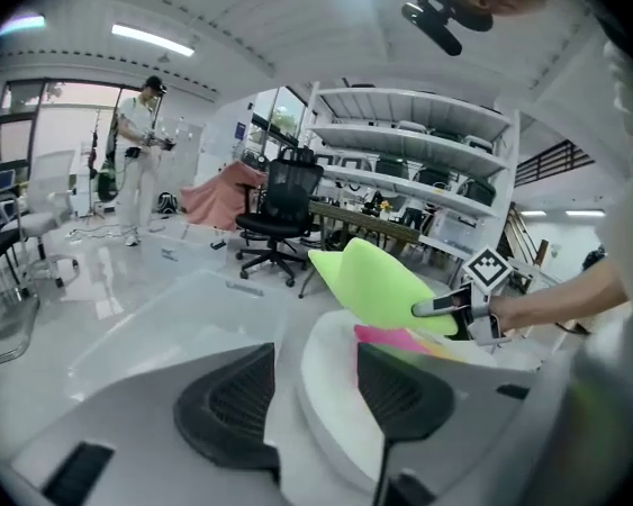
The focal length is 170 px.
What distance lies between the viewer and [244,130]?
4.17 metres

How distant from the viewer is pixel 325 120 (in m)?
5.36

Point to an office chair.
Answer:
(285, 216)

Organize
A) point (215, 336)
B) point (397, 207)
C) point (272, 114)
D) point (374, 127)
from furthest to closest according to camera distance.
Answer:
point (272, 114), point (397, 207), point (374, 127), point (215, 336)

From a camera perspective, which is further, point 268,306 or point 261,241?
point 261,241

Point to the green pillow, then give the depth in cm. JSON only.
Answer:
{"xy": [380, 286], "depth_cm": 30.8}

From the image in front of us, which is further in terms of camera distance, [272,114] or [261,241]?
[272,114]

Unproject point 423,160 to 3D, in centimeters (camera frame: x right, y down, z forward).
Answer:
(120.3, -106.3, 162.0)

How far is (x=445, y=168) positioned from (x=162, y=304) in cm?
249.3

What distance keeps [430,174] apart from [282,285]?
1.60 meters

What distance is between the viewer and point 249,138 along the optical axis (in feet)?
15.13

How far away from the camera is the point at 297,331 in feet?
2.88

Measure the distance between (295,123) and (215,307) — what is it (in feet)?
25.33

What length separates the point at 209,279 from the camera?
2.199ft

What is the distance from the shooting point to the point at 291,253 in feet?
6.28

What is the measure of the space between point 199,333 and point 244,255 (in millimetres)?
1078

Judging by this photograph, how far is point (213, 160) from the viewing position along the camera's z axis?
3.42 m

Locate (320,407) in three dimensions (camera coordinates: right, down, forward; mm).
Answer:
(11, 389, 336)

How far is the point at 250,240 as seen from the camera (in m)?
2.23
